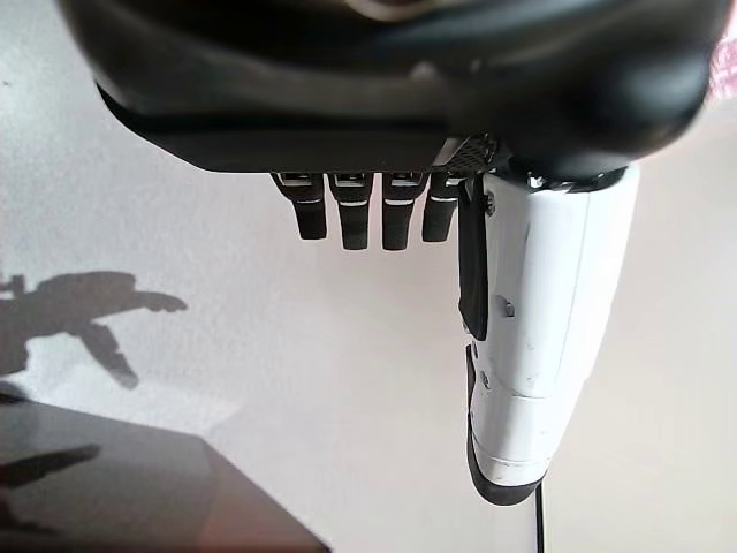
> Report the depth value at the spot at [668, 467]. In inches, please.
Estimated at 35.4 inches.
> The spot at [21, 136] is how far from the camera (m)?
Somewhere near 0.313 metres.
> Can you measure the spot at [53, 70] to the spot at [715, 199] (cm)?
The distance is about 146.1 centimetres.
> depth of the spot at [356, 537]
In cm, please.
Depth: 49.4 centimetres.
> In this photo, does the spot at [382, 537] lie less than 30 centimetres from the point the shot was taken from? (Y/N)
N
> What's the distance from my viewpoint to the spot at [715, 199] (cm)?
About 106.6 centimetres from the camera.
